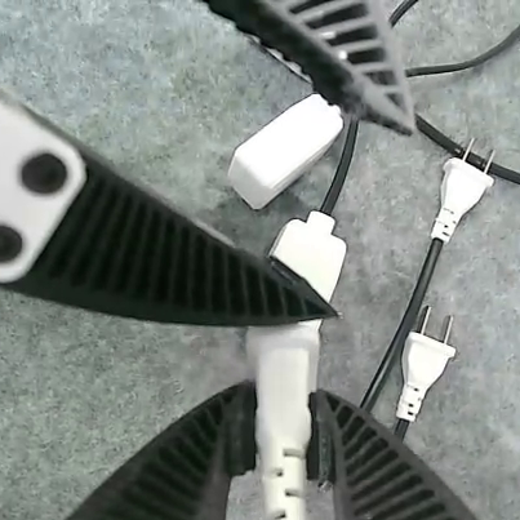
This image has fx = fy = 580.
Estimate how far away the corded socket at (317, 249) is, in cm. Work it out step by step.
Actual size ≈ 2.9 cm
Edges: (285, 224), (340, 268)
Apparent size = √((340 - 285)² + (268 - 224)²) = 70 px
Depth = focal length × actual size / apparent size = 580 × 2.9 / 70 = 24.0 cm
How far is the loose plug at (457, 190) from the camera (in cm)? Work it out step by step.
Actual size ≈ 2.0 cm
Edges: (442, 179), (475, 204)
Apparent size = √((475 - 442)² + (204 - 179)²) = 41 px
Depth = focal length × actual size / apparent size = 580 × 2.0 / 41 = 28.3 cm
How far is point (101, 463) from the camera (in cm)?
23.0
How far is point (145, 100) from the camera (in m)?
0.25
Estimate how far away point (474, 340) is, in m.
0.28
